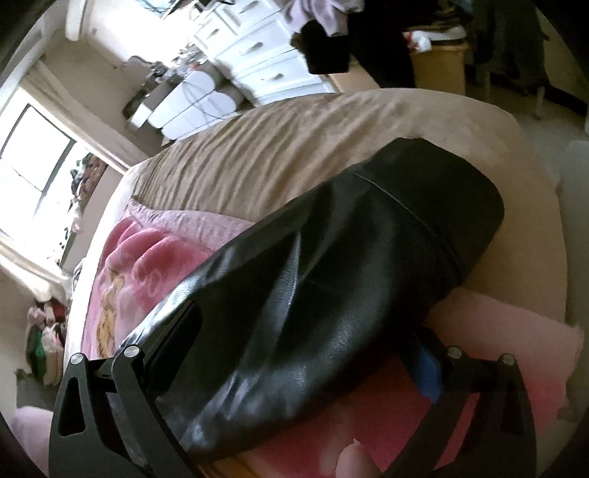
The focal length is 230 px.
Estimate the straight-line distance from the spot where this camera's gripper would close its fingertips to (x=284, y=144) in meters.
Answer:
0.139

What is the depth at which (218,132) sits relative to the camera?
12.30 inches

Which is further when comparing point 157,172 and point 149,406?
point 157,172

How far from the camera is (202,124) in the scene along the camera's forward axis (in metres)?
1.330

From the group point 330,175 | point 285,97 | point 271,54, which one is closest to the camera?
point 330,175

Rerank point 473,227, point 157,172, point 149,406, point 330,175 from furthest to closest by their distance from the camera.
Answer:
point 157,172
point 330,175
point 473,227
point 149,406

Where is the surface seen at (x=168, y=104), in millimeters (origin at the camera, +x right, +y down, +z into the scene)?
(-904, -1003, 1242)

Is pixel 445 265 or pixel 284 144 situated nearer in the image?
pixel 445 265

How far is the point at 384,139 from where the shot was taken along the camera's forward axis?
0.139m

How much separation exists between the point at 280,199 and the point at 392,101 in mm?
133

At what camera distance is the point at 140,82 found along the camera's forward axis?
152.9 centimetres

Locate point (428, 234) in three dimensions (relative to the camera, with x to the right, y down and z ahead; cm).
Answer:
(5.9, -0.3, 8.6)

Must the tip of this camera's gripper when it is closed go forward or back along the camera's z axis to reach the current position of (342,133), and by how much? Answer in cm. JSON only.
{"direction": "forward", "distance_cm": 3.3}

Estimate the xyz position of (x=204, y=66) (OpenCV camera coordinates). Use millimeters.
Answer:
(-464, -920, 856)

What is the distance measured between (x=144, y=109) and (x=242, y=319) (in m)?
2.108

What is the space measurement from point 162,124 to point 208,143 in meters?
1.826

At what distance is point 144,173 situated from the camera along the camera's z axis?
1.922 feet

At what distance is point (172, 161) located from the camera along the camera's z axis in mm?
396

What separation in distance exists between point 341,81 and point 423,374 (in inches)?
32.78

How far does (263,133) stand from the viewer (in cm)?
22.4

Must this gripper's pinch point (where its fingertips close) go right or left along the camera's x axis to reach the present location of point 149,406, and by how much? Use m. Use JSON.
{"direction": "left", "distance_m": 0.039}

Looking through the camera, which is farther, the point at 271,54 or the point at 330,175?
the point at 271,54

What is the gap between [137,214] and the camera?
1.164ft

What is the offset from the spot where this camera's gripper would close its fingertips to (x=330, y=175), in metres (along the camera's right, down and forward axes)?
(0.025, -0.082, 0.020)

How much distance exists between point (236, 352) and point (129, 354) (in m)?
0.068

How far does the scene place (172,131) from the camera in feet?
5.244

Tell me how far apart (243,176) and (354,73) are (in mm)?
648
